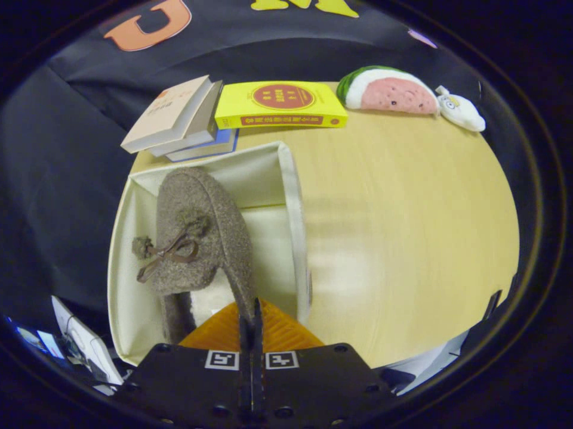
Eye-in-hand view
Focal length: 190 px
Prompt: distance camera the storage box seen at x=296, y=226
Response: 13.3 centimetres

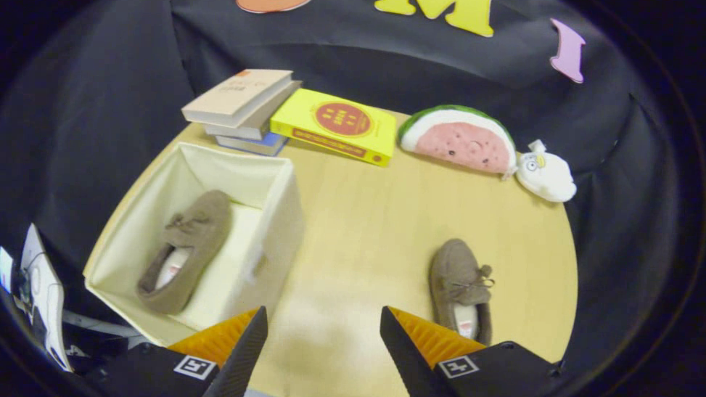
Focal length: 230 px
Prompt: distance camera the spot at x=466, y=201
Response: 46.9 centimetres

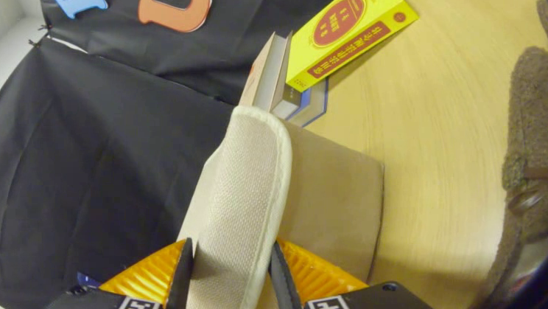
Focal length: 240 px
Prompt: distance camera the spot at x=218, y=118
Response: 108.3 centimetres

